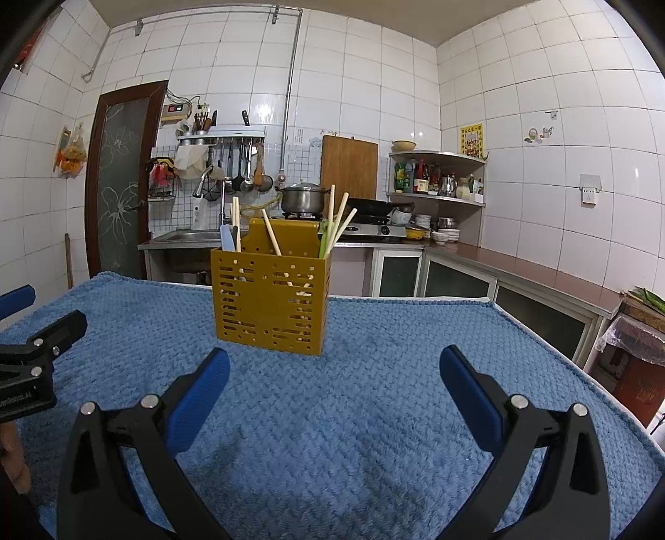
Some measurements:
**Which one is closer to the lens, the pale blue utensil at x=226, y=239 or the blue towel at x=374, y=415, in this image?**
That would be the blue towel.

**Depth reading at the spot at pixel x=249, y=279?**
0.304 m, roughly.

**Give me the range from the camera to the spot at pixel x=461, y=197.**
Roughly 1.544 m.

**i need the depth for the spot at pixel x=350, y=94**
The depth is 1.584 m.

**Looking at this photo, what's the depth of the spot at pixel x=550, y=247?**
1.077 m.

**Tell me the distance between the camera and the spot at pixel x=301, y=154.**
Looks like 1.611 m.

